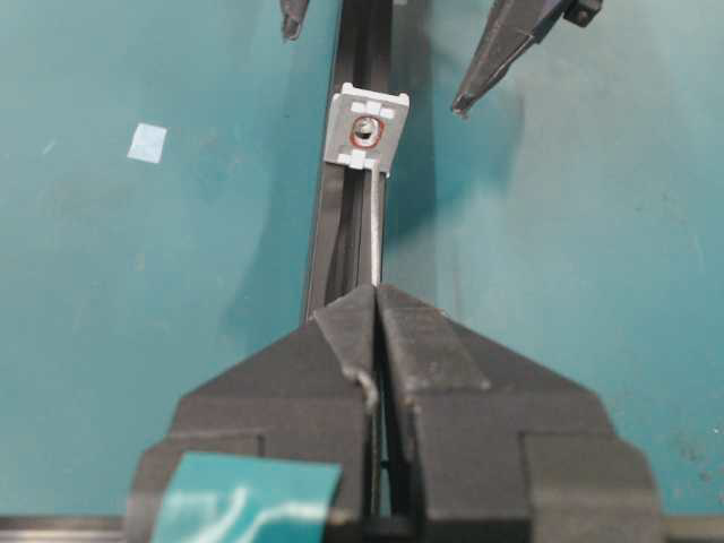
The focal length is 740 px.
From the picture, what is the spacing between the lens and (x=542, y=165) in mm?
300

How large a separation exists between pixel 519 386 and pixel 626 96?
0.294 m

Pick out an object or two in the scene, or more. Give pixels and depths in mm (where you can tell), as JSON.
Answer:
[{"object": "wire", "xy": [375, 232]}, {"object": "block", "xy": [368, 156], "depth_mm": 218}]

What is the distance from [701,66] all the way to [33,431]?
35.2 cm

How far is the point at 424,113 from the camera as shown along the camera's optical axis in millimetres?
303

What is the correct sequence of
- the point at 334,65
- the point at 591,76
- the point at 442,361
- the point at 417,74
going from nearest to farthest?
the point at 442,361, the point at 334,65, the point at 417,74, the point at 591,76

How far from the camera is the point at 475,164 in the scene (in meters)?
0.291

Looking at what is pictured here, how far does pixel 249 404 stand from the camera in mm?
82

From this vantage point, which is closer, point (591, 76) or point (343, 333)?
point (343, 333)

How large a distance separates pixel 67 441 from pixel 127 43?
16.7cm

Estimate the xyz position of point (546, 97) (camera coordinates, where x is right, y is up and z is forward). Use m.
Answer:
(0.085, 0.082, 0.328)

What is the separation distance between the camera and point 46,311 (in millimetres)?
212

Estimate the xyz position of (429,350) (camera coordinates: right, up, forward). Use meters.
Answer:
(0.010, -0.009, 0.103)

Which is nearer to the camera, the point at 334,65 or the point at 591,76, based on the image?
the point at 334,65

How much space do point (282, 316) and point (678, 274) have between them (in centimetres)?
15.5

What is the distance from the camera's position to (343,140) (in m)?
0.213

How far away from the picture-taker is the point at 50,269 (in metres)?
0.221

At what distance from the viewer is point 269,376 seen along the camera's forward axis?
0.091 metres
